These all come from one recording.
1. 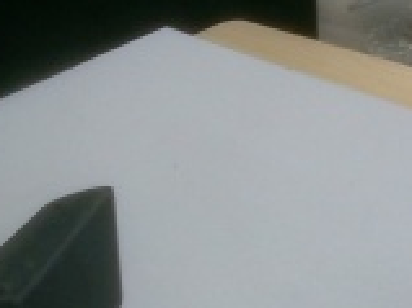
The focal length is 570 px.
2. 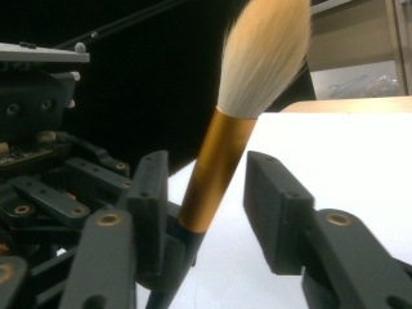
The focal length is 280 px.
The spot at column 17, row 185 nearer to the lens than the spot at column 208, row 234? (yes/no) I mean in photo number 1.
No.
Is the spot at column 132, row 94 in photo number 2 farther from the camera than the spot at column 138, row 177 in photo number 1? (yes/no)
Yes.
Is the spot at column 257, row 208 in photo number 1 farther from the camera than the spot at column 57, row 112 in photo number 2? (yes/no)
Yes.
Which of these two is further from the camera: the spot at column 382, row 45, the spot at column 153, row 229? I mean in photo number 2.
spot at column 382, row 45
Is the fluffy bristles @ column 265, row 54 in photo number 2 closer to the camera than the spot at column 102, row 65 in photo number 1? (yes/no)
Yes.
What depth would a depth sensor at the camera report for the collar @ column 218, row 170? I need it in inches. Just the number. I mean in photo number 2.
3.7
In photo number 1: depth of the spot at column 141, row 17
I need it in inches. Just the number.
57.7
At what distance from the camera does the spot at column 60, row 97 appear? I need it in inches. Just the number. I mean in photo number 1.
21.4
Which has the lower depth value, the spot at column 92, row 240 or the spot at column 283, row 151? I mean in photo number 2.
spot at column 92, row 240
